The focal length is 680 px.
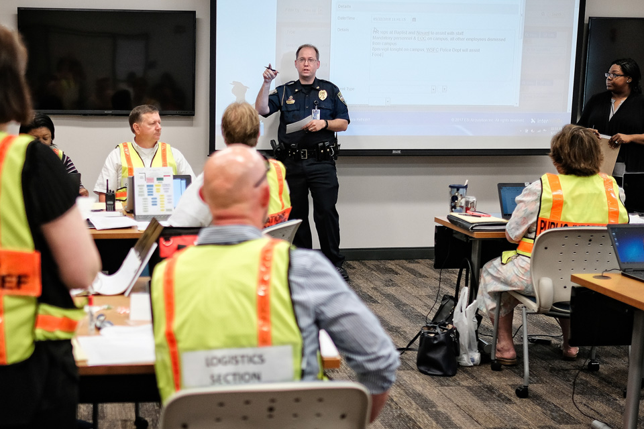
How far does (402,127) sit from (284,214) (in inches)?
112

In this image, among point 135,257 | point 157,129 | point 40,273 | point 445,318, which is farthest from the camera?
point 157,129

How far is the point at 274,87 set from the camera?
5703mm

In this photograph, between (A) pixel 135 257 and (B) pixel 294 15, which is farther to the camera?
(B) pixel 294 15

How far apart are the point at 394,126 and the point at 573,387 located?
10.0 feet

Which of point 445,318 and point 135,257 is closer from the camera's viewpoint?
point 135,257

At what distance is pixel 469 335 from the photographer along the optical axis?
147 inches

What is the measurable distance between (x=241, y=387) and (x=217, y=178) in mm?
432

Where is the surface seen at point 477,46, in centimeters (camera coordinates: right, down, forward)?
(136, -147, 596)

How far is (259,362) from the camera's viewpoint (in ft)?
4.49

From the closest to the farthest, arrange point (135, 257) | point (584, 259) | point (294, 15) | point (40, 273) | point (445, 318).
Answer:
point (40, 273), point (135, 257), point (584, 259), point (445, 318), point (294, 15)

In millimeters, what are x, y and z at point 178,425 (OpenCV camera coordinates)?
(-271, 398, 1282)

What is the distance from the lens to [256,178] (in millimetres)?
1406

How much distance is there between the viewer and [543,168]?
6383 mm

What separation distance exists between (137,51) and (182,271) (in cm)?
456

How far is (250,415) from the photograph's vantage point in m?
1.28

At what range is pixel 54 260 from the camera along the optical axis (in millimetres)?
1360

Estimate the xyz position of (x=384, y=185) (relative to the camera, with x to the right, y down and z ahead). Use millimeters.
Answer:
(565, -263, 6137)

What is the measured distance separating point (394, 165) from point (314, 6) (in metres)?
1.54

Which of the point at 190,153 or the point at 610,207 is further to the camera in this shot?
the point at 190,153

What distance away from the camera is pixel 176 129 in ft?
18.8

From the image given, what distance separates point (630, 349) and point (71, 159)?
4.54 m

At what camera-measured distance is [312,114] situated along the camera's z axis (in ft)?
17.9
